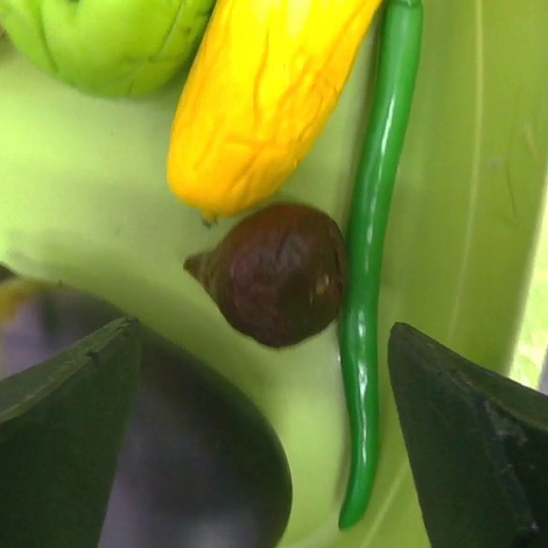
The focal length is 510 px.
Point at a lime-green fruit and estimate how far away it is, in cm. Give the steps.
Position in the image: (112, 37)
Edges: (12, 43), (198, 43)
Span in the image = 198 - 12 = 186 px
Real span ~ 5.3 cm
Depth = focal length * real span / span in the image = 510 * 5.3 / 186 = 14.5 cm
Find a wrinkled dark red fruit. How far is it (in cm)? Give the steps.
Position in the image: (269, 274)
Edges: (224, 315), (342, 233)
Span in the image = sqrt((342 - 224)**2 + (315 - 233)**2) = 144 px
Real span ~ 4.8 cm
Depth = focal length * real span / span in the image = 510 * 4.8 / 144 = 17.0 cm
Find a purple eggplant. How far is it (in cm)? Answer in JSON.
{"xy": [201, 494], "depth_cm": 15.6}
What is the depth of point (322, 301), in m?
0.166
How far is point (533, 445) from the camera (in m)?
0.069
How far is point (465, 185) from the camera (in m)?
0.157
